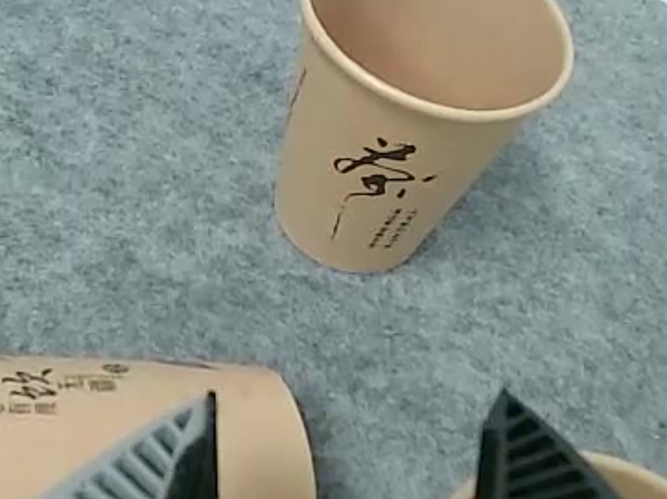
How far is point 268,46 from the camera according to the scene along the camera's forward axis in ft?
0.90

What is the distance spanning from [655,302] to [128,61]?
0.595 ft

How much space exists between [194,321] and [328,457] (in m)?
0.05

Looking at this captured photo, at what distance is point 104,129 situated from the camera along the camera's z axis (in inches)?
9.33

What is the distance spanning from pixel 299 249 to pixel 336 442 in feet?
0.18

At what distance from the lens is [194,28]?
268mm

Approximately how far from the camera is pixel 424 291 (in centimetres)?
24.6

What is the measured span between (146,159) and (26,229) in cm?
4.1

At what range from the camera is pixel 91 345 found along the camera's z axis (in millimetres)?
205

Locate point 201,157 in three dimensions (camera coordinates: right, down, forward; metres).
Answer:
(-0.039, -0.027, 0.243)

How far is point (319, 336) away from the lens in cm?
22.9

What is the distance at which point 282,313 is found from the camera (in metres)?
0.23

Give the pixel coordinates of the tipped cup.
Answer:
[41,433]

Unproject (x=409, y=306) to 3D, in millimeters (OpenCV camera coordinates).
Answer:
(22, 16, 242)

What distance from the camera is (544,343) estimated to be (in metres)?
0.25
